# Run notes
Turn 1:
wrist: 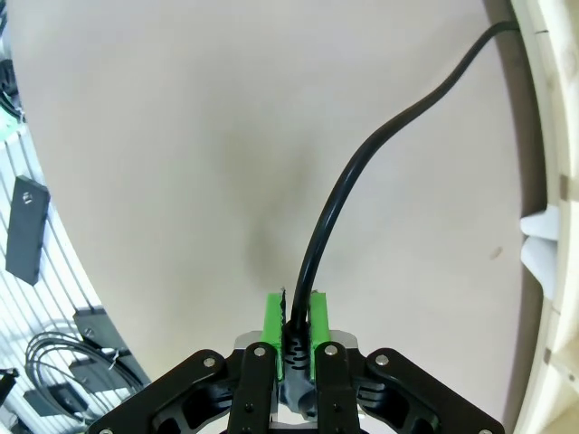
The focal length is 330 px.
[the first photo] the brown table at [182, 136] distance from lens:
215 mm
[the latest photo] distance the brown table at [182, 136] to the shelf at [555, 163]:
286 mm
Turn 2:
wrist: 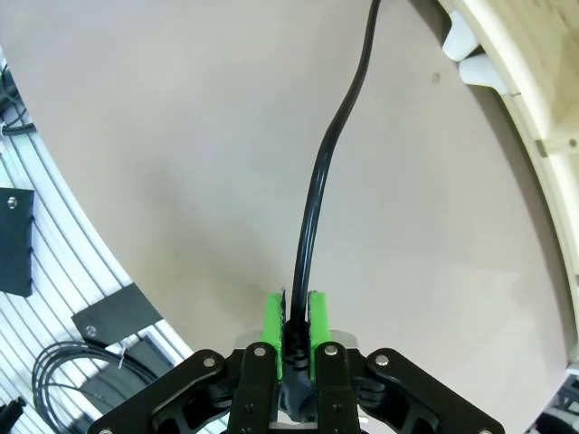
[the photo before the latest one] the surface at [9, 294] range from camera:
376 mm
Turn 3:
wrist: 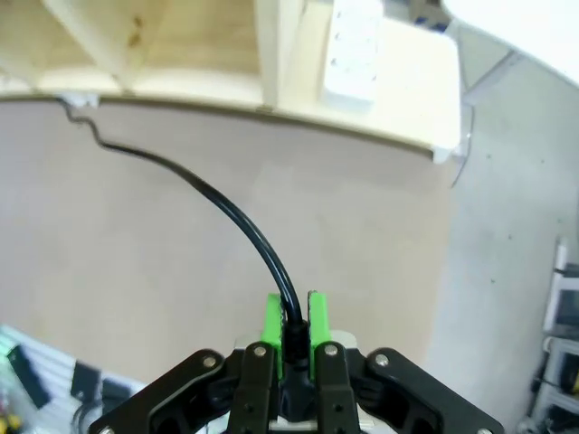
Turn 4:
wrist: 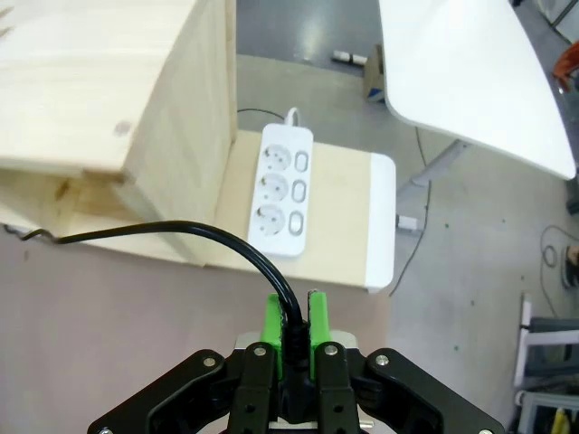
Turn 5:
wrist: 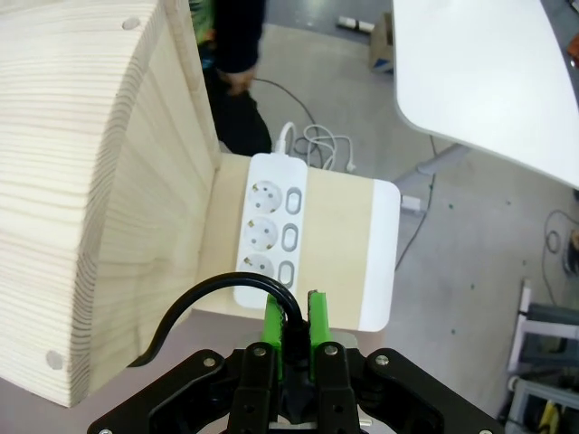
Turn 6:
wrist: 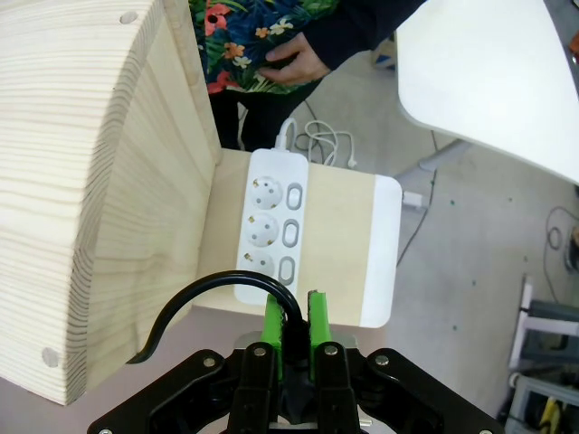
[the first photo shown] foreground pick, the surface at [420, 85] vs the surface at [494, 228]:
the surface at [420, 85]
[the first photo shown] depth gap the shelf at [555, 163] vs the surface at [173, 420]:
112 mm
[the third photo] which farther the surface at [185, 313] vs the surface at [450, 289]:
the surface at [450, 289]
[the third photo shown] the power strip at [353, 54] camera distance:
371 mm
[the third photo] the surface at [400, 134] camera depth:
399 mm
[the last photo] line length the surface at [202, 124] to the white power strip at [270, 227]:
138 mm
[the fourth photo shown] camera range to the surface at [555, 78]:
2151 mm
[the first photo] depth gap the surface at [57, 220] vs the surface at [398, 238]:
100 mm
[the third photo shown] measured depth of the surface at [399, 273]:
430 mm
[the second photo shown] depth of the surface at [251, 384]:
88 mm
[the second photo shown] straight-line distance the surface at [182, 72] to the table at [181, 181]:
95 mm
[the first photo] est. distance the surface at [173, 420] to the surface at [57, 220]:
391 mm
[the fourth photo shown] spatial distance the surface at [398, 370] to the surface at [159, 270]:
413 mm
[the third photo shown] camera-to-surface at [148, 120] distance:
441 mm
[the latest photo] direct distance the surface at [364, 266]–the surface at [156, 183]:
291 mm
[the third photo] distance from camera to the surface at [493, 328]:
1284 mm
